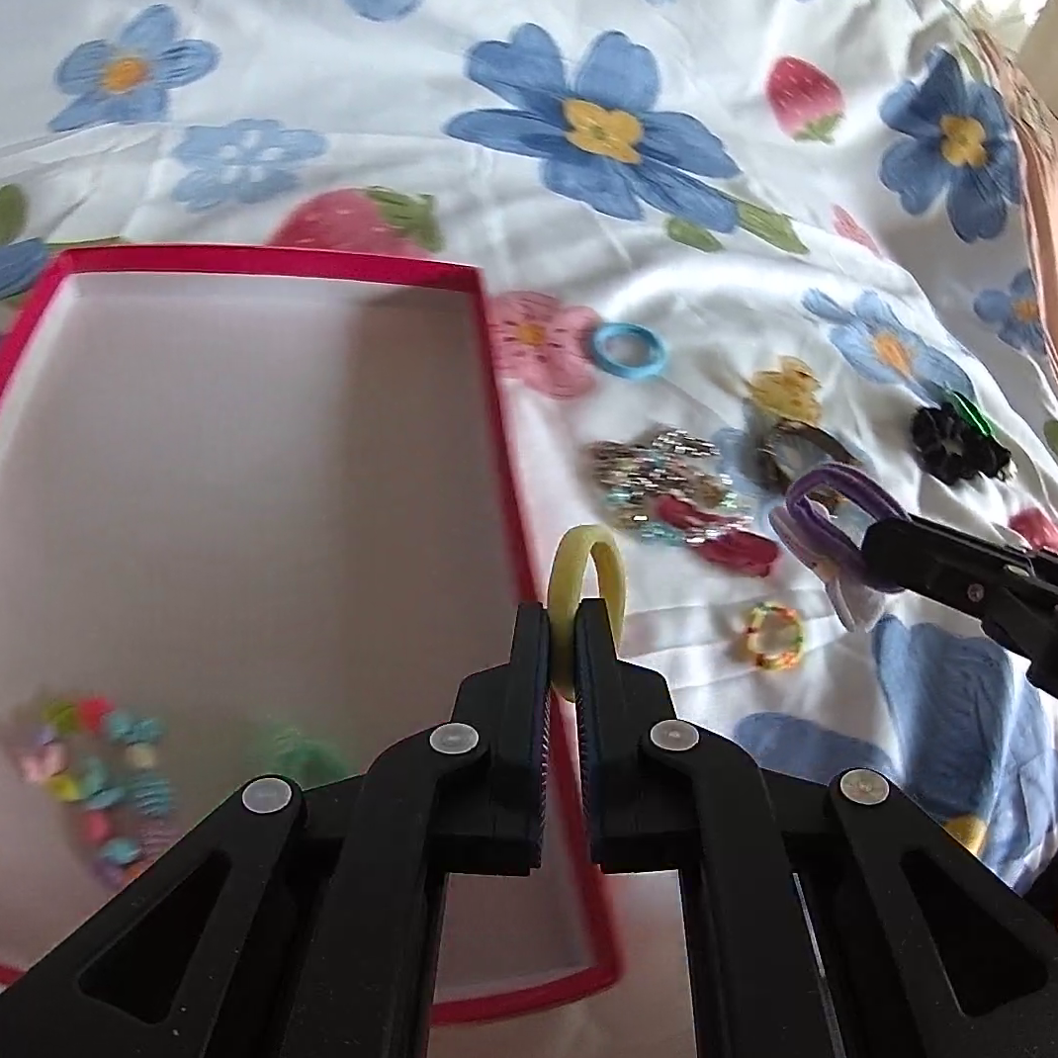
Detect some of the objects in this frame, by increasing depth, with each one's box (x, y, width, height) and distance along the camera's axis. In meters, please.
colorful bead bracelet: [17, 697, 162, 192]; 0.125 m
green hair tie: [262, 723, 92, 66]; 0.152 m
blue hair tie: [588, 322, 80, 58]; 0.331 m
black hair scrunchie: [911, 404, 102, 81]; 0.361 m

